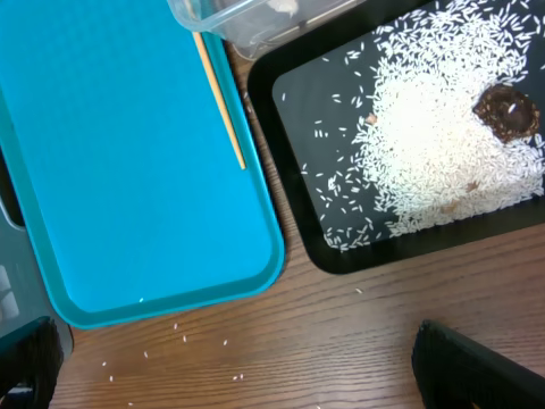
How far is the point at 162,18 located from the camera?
351 millimetres

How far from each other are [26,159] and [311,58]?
1.158 ft

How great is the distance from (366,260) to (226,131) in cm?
17.1

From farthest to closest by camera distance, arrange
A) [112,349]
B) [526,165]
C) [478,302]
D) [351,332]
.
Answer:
1. [112,349]
2. [351,332]
3. [478,302]
4. [526,165]

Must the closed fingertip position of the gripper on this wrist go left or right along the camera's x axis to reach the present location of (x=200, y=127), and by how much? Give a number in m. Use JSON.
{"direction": "left", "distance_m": 0.061}

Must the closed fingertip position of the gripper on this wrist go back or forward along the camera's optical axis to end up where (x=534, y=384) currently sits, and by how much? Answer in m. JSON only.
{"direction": "back", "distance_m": 0.028}

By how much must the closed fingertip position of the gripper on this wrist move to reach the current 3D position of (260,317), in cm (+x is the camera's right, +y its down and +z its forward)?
(-0.3, 7.8, 27.2)

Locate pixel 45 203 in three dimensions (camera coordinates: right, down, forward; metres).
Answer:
(-0.274, -0.001, 0.419)

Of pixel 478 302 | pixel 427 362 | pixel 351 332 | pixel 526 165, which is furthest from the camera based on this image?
pixel 351 332

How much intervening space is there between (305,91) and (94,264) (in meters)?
0.303

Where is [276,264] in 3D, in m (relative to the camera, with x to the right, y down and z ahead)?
(0.003, 0.054, 0.339)

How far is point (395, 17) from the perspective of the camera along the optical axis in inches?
11.75

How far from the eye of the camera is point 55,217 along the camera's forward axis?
41.8 cm

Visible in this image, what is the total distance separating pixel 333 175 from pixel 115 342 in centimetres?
32.0

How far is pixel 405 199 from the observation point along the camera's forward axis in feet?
1.031

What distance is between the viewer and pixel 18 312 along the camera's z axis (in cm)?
38.4

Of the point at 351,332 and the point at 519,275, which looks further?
the point at 351,332

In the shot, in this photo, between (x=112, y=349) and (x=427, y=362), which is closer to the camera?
(x=427, y=362)

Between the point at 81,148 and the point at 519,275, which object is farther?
the point at 81,148

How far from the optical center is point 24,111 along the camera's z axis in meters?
0.410

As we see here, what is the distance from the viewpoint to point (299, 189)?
0.334m

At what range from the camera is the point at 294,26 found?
30.0cm

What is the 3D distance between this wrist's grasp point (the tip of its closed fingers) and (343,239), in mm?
249

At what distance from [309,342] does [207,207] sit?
16.3 cm

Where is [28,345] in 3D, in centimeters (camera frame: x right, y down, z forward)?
(-5.4, 3.1, 7.6)

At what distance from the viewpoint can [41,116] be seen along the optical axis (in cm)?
40.3

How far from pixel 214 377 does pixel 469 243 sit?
0.920 feet
